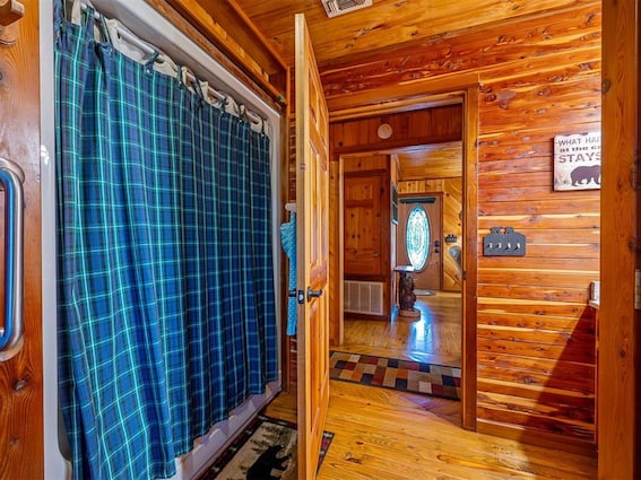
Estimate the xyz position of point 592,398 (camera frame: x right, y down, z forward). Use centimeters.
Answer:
(150, 87, 157)

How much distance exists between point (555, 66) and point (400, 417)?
232cm

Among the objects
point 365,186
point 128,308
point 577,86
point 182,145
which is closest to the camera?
point 128,308

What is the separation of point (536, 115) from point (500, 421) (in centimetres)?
183

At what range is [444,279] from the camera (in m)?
6.51

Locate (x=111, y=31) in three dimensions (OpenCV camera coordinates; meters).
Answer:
(-0.79, -0.78, 1.04)

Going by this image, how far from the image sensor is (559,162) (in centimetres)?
160

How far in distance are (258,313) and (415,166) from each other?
4930 mm

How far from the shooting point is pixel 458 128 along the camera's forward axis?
2814 millimetres

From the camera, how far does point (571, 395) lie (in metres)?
1.61

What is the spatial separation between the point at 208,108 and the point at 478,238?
5.73ft

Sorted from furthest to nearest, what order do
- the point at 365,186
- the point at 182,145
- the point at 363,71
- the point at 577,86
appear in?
1. the point at 365,186
2. the point at 363,71
3. the point at 577,86
4. the point at 182,145

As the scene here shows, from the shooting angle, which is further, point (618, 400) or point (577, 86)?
point (577, 86)

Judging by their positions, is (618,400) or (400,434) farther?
(400,434)

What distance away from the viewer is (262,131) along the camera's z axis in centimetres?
201

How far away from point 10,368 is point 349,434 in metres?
1.67

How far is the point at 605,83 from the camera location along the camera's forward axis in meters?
0.71

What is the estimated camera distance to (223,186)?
63.4 inches

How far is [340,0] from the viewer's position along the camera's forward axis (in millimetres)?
1561

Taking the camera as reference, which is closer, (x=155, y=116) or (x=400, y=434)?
(x=155, y=116)

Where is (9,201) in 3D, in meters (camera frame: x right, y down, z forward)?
(-0.59, -0.07, 0.52)

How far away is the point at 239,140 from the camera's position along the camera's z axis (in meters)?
1.72

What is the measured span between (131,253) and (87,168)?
33 centimetres
